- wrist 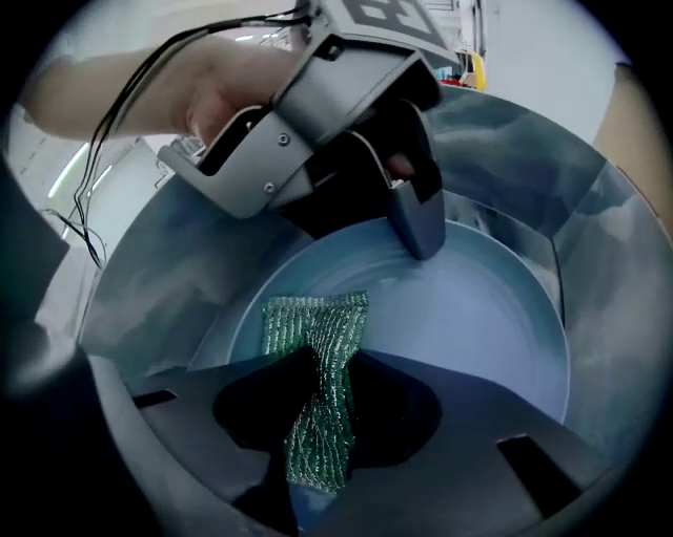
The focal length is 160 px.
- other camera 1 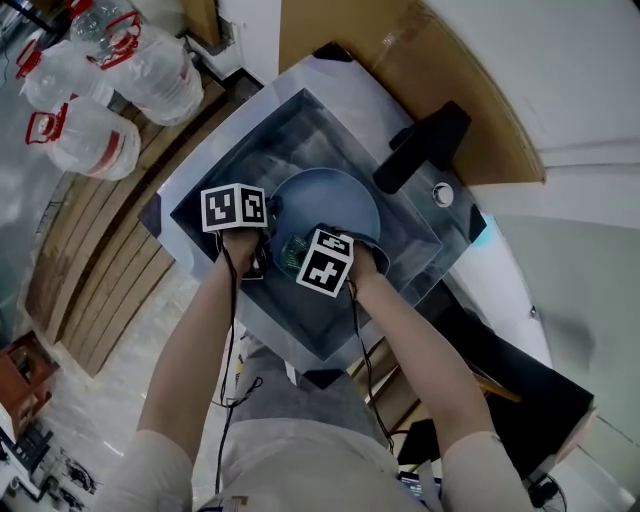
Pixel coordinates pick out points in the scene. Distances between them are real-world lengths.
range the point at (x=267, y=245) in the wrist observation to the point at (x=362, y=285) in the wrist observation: 11 centimetres
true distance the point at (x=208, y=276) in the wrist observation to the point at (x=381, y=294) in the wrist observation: 15 centimetres
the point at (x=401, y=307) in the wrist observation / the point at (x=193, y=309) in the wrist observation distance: 19 centimetres
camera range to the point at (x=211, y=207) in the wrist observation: 11 centimetres
